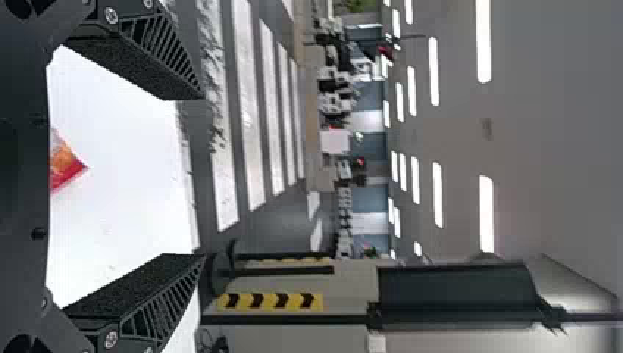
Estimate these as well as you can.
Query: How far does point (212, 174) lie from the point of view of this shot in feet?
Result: Around 8.0 feet.
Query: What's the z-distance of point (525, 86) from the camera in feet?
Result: Around 9.7 feet.
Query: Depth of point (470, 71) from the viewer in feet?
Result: Around 14.2 feet.
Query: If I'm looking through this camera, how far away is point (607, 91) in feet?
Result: Around 6.6 feet.
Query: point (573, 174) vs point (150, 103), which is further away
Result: Point (573, 174).
